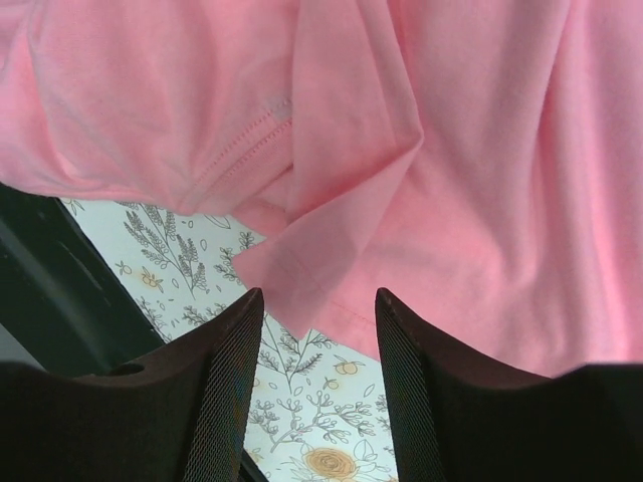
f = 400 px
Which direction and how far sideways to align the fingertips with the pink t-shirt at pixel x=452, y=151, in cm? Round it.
Right 5 cm.
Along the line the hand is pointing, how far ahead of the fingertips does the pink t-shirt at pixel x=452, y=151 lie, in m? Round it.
0.04 m.
